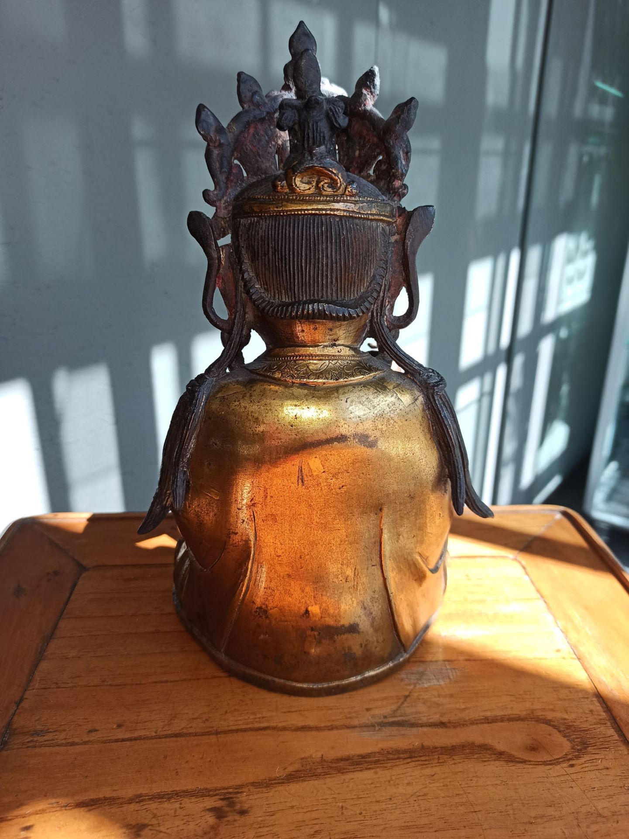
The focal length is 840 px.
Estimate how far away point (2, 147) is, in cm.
54.8
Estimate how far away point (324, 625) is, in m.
0.403
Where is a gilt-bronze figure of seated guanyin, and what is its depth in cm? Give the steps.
Pixel: (317, 406)
Edges: (301, 23), (311, 688)
Span in the image = √((311 − 301)² + (688 − 23)²) = 665 px
Real span ≈ 32.0 cm
Depth = focal length × real span / span in the image = 840 × 32.0 / 665 = 40.4 cm
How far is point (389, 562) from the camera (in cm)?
40.8
